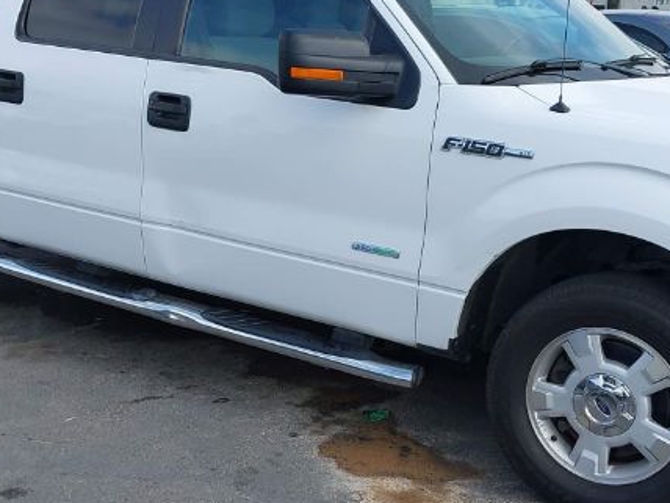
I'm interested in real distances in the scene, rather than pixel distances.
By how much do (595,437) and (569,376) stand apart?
0.71ft

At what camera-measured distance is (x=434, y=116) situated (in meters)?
3.78

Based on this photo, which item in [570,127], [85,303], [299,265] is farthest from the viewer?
[85,303]

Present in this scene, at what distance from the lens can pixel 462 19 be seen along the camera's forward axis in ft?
13.5

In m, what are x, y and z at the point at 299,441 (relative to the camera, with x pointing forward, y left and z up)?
(4.42, 0.14, -0.75)

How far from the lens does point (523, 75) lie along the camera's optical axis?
12.9 feet

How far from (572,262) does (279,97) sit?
123 cm

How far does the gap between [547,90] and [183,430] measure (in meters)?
1.99

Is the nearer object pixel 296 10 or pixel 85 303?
pixel 296 10

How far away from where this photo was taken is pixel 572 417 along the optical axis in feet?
12.0

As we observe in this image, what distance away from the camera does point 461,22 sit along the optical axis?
13.4ft

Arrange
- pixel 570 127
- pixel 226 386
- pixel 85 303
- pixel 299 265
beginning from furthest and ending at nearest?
pixel 85 303
pixel 226 386
pixel 299 265
pixel 570 127

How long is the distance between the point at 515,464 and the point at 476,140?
44.4 inches

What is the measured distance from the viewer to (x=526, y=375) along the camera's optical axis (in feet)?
12.2

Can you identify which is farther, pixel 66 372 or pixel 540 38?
pixel 66 372

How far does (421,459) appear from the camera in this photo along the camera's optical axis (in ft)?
14.0

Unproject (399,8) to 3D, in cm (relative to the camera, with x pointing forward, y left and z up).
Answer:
(397, -23, 87)

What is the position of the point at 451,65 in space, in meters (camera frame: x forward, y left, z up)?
(3.85, -0.41, 0.65)

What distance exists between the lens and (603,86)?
12.9ft

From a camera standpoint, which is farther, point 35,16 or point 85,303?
point 85,303

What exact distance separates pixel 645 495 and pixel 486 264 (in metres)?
0.91

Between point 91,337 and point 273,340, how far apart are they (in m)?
1.70

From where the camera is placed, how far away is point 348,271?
160 inches
